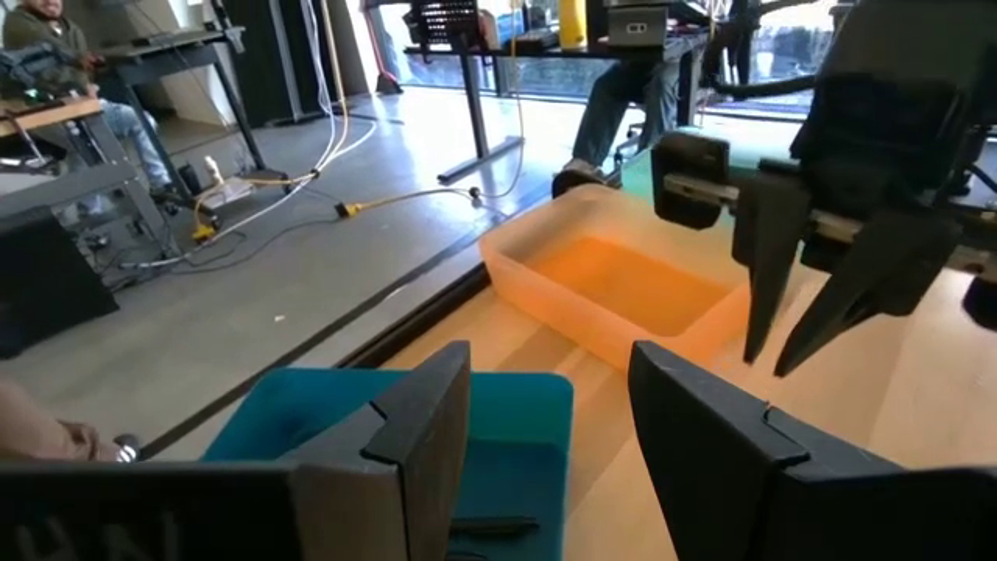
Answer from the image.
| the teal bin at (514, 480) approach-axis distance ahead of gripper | 209 mm |
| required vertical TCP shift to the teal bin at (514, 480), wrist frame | down: 211 mm |
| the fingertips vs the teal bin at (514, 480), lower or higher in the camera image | higher |
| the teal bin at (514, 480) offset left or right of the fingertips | left: 2 mm |
